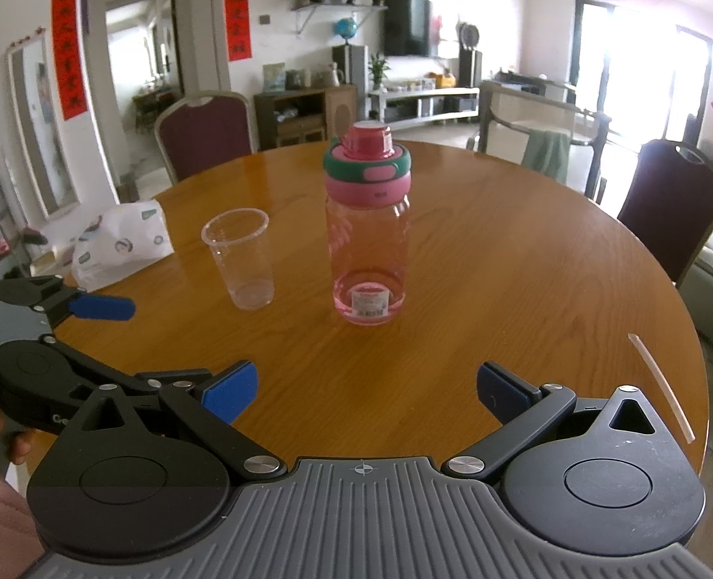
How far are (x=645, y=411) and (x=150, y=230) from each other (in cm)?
50.0

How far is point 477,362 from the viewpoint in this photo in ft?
0.918

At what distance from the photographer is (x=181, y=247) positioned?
446 mm

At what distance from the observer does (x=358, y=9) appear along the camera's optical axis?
211.6 cm

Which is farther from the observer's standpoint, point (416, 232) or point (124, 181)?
point (124, 181)

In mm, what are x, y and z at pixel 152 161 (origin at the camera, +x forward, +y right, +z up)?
(2844, -2038, 1284)

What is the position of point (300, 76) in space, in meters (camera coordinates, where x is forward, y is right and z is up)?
(2.313, -0.448, 1.669)

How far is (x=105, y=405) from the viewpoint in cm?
7.1

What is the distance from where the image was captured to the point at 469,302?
0.338m

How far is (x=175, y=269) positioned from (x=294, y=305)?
0.617ft

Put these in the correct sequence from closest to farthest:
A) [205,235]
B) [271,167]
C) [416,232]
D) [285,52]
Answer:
[205,235] < [416,232] < [271,167] < [285,52]

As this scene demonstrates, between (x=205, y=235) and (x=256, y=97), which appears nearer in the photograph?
(x=205, y=235)

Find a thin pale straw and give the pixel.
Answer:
[663, 386]

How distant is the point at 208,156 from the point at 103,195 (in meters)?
1.636

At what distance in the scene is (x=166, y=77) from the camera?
2.625 meters

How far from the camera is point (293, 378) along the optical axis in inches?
10.88

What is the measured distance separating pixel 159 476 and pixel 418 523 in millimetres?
47

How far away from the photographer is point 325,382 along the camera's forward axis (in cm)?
27.3
